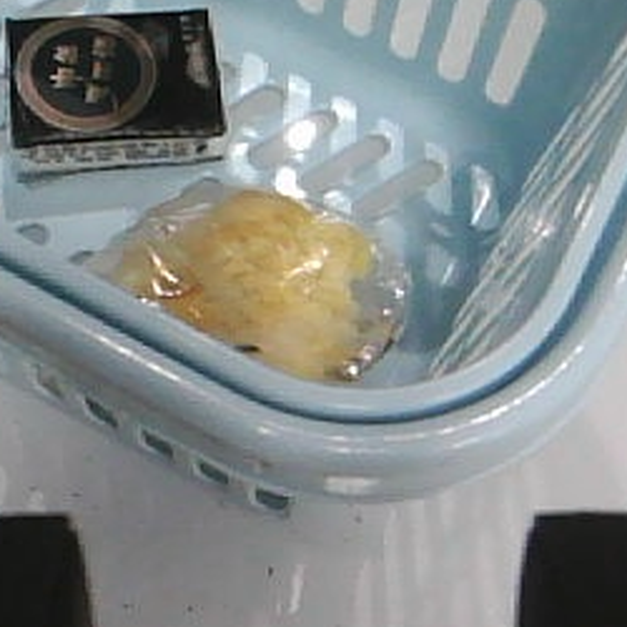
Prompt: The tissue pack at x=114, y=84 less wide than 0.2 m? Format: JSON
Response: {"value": true}

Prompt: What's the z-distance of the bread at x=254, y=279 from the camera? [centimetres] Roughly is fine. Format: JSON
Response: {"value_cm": 37}

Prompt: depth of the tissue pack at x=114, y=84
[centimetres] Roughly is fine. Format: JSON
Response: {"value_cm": 43}

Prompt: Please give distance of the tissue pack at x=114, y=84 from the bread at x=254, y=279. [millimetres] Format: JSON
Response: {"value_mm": 103}

